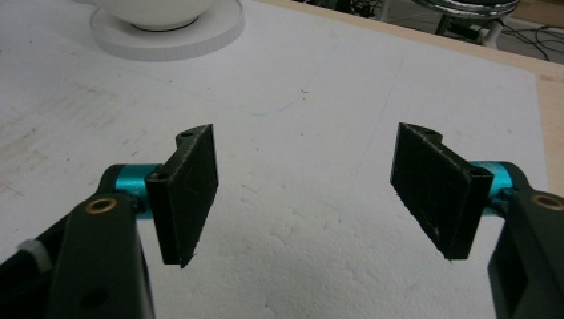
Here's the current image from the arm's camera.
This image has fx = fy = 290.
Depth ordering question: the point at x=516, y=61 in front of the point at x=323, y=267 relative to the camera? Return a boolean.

False

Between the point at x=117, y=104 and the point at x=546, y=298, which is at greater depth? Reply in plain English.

From the camera's viewpoint, the farther of the point at x=117, y=104 and the point at x=546, y=298 is the point at x=117, y=104.

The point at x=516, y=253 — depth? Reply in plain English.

The point at x=516, y=253 has a depth from the camera of 0.067 meters.

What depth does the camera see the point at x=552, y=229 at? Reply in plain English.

The distance between the lens and the point at x=552, y=229 is 0.063 meters.

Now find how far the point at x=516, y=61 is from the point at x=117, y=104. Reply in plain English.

The straight-line distance between the point at x=117, y=104 and the point at x=516, y=61 is 0.393 meters.

